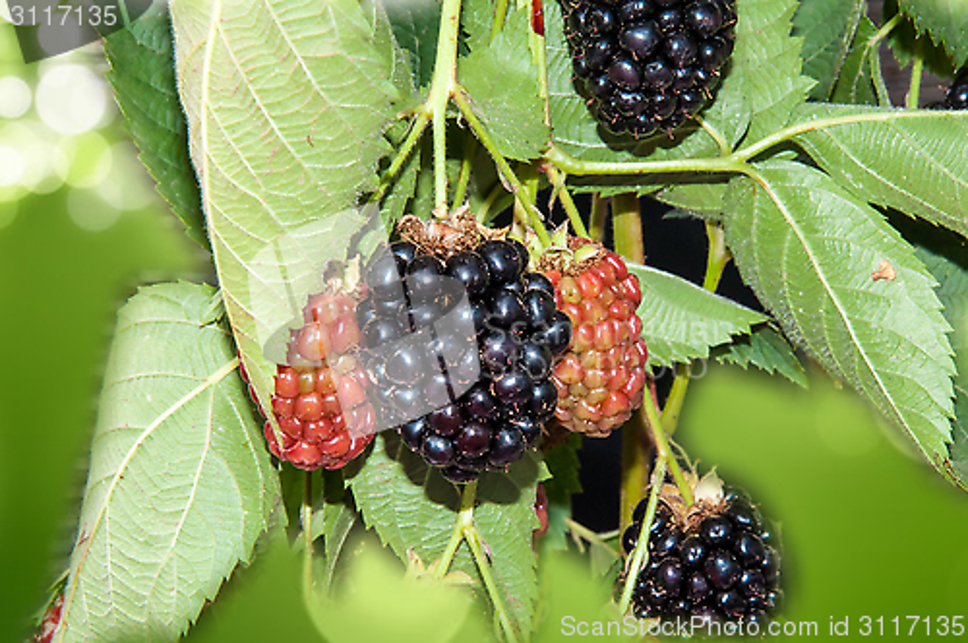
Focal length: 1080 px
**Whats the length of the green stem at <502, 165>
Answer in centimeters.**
1.9 centimeters

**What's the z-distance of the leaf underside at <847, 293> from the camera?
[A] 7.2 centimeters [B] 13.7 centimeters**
[B] 13.7 centimeters

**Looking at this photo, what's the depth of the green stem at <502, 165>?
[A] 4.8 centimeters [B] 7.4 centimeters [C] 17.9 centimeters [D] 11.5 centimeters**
[D] 11.5 centimeters

